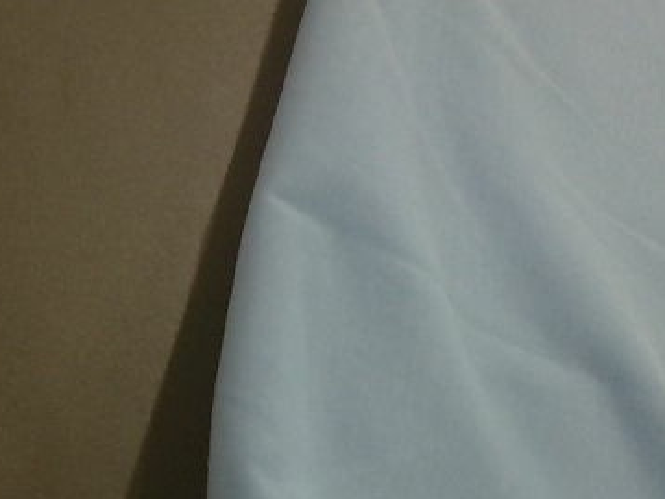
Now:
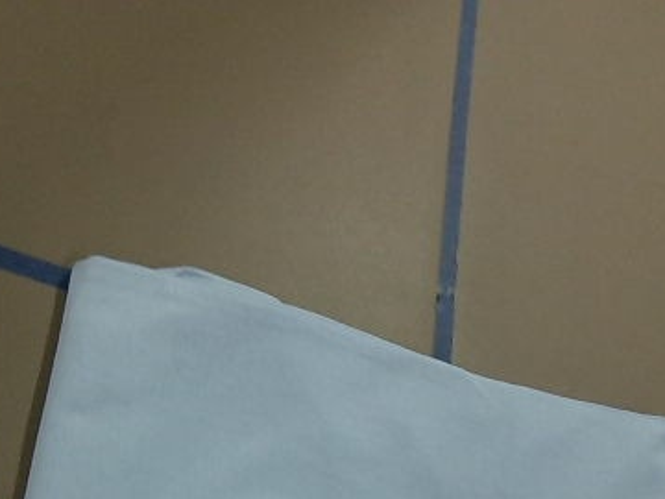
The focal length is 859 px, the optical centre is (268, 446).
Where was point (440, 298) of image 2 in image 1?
out of view
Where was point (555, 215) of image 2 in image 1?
out of view
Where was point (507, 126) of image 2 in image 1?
out of view
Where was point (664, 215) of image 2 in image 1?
out of view
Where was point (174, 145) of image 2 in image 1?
out of view
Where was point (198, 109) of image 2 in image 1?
out of view
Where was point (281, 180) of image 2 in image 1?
out of view
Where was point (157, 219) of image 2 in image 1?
out of view
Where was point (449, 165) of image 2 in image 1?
out of view
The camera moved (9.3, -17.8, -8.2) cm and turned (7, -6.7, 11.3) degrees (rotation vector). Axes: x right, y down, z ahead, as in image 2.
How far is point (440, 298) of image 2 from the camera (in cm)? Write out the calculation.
In image 1: out of view, so can't triangulate
Estimated depth ≈ 41.8 cm
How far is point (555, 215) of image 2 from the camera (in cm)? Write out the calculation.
In image 1: out of view, so can't triangulate
Estimated depth ≈ 46.5 cm
